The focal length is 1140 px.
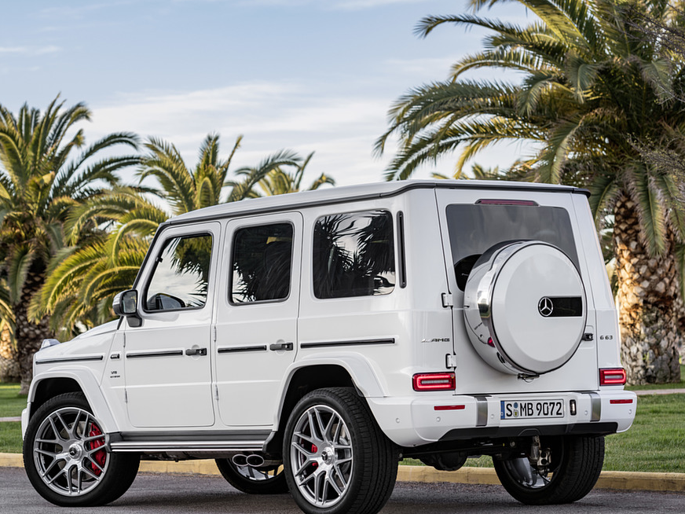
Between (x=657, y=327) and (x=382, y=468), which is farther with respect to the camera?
(x=657, y=327)

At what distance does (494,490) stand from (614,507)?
177 cm

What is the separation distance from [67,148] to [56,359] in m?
23.4

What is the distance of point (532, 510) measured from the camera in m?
8.23

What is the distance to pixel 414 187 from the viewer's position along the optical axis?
24.7 ft

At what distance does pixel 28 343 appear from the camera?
33370 millimetres

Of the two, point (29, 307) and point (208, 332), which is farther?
point (29, 307)

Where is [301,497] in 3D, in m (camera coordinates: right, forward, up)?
(-0.28, 7.80, -1.64)

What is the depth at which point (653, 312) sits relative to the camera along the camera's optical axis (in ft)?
77.1

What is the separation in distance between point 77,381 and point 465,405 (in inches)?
142

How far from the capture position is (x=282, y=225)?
828 cm

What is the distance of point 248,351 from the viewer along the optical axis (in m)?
8.18

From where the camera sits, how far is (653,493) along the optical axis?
9077mm

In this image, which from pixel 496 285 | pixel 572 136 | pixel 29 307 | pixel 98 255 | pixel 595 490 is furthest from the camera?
pixel 29 307

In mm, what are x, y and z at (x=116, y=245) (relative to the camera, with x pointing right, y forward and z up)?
(-4868, 24509, 246)

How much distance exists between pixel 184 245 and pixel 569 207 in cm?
300

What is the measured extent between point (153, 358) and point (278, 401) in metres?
1.32

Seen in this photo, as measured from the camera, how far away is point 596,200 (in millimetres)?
21524

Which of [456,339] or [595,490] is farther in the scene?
[595,490]

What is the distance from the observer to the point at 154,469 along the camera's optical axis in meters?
12.7

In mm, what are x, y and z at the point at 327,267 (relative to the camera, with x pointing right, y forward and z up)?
(-101, 7928, -74)

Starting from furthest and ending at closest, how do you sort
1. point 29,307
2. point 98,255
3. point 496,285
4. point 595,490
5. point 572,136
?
point 29,307 → point 98,255 → point 572,136 → point 595,490 → point 496,285

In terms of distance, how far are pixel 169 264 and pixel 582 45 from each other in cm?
1469
